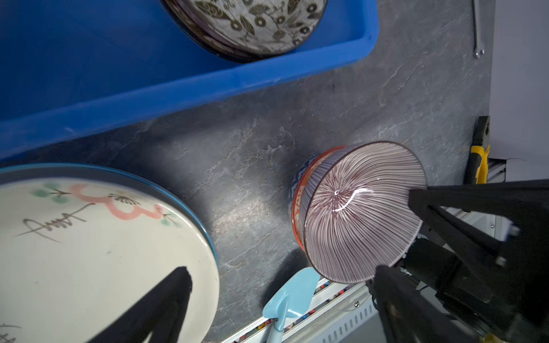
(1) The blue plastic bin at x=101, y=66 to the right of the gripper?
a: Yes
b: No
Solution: b: No
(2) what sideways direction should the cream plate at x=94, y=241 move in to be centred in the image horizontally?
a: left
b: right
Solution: b: right
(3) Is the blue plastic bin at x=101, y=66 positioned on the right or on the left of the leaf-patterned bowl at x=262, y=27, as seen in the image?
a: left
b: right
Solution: a: left
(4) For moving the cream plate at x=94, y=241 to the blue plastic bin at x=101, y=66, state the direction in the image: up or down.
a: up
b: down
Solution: a: up
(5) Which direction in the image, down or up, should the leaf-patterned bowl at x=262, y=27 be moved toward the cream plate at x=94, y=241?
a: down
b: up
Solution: a: down
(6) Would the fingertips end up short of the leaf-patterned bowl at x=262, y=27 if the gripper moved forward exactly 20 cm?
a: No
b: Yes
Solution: a: No
